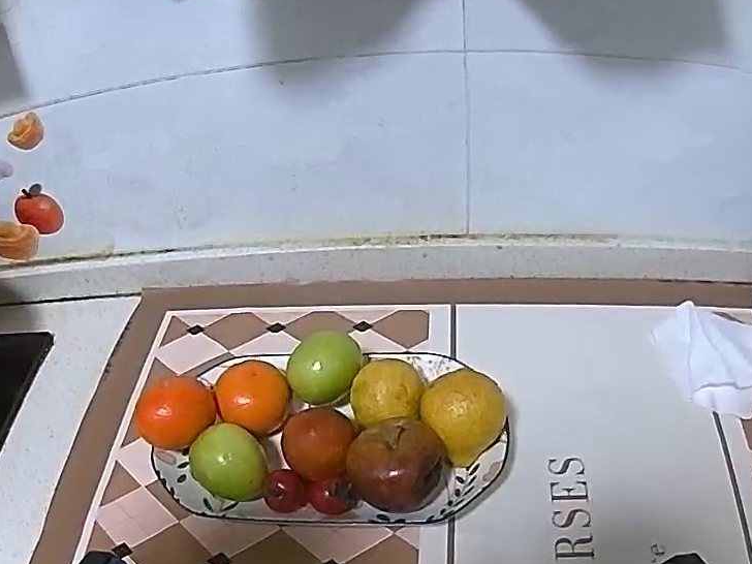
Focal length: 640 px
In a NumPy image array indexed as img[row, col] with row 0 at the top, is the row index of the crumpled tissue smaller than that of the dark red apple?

Yes.

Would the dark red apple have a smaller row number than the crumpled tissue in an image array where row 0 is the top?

No.

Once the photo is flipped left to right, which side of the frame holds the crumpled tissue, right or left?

Left.

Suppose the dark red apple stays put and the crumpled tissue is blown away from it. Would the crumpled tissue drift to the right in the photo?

Yes.

